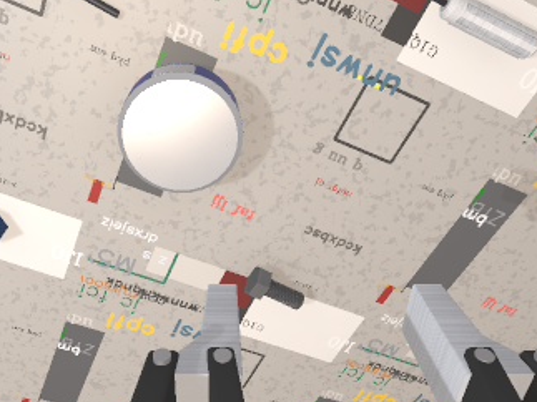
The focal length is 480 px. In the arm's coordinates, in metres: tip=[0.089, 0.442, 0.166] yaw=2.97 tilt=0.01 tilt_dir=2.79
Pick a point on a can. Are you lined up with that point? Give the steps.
Can: pixel (180, 128)
Going straight down, the gripper lands at: (257, 104)
Error right in the picture ~ -0.054 m
Error up in the picture ~ -0.005 m
Picture right, in the arm's axes = (cos(yaw), sin(yaw)) = (cos(2.97), sin(2.97)) = (-0.985, 0.171)
Picture up, in the arm's axes = (-sin(yaw), cos(yaw)) = (-0.171, -0.985)
Move = error right * picture right + error up * picture up = -0.054 * (-0.985, 0.171) + (-0.005) * (-0.171, -0.985) = (0.054, -0.004) m
New position = tip + move = (0.089, 0.442) + (0.054, -0.004) = (0.143, 0.438) m
Length of the move = sqrt(0.054**2 + (-0.004)**2) = 0.054 m
Lined up (within 0.02 m)? 0.054 >= 0.02, so no
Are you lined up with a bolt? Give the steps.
Bolt: pixel (275, 289)
Going straight down, the gripper lands at: (257, 104)
Error right in the picture ~ 0.020 m
Error up in the picture ~ -0.153 m
Picture right, in the arm's axes = (cos(yaw), sin(yaw)) = (cos(2.97), sin(2.97)) = (-0.985, 0.171)
Picture up, in the arm's axes = (-sin(yaw), cos(yaw)) = (-0.171, -0.985)
Move = error right * picture right + error up * picture up = 0.020 * (-0.985, 0.171) + (-0.153) * (-0.171, -0.985) = (0.006, 0.154) m
New position = tip + move = (0.089, 0.442) + (0.006, 0.154) = (0.095, 0.596) m
Length of the move = sqrt(0.006**2 + 0.154**2) = 0.154 m
Lined up (within 0.02 m)? 0.154 >= 0.02, so no
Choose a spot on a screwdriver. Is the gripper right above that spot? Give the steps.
Screwdriver: pixel (471, 15)
Going straight down, the gripper lands at: (257, 104)
Error right in the picture ~ 0.130 m
Error up in the picture ~ 0.060 m
Picture right, in the arm's axes = (cos(yaw), sin(yaw)) = (cos(2.97), sin(2.97)) = (-0.985, 0.171)
Picture up, in the arm's axes = (-sin(yaw), cos(yaw)) = (-0.171, -0.985)
Move = error right * picture right + error up * picture up = 0.130 * (-0.985, 0.171) + 0.060 * (-0.171, -0.985) = (-0.138, -0.037) m
New position = tip + move = (0.089, 0.442) + (-0.138, -0.037) = (-0.049, 0.405) m
Length of the move = sqrt((-0.138)**2 + (-0.037)**2) = 0.143 m
Lined up (within 0.02 m)? 0.143 >= 0.02, so no
